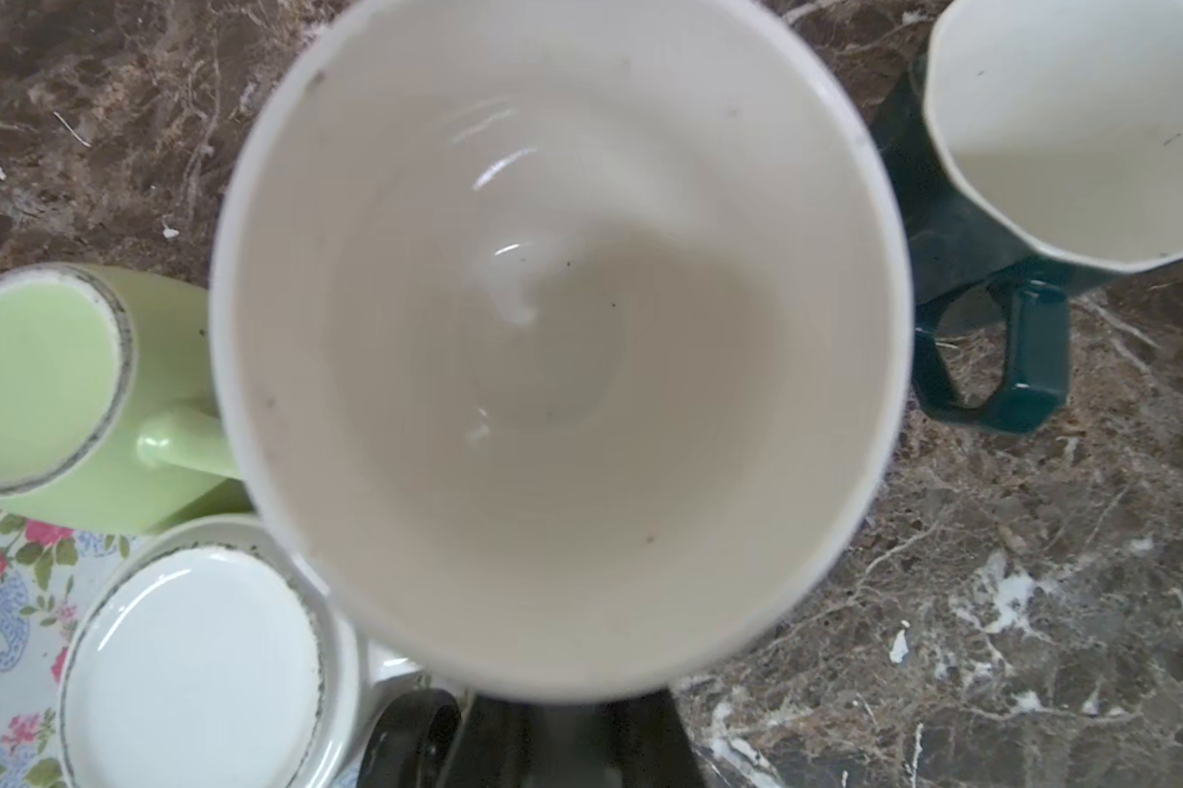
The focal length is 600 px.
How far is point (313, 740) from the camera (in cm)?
15.2
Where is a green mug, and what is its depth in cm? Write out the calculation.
Pixel: (62, 395)
Endpoints: (42, 264), (92, 530)
Size in pixels = √((92 - 42)² + (530 - 264)²) = 271 px
Physical size ≈ 6.8 cm
Distance = focal length · physical size / size in pixels = 600 · 6.8 / 271 = 15.1 cm
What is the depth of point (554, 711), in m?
0.073
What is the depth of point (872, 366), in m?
0.073
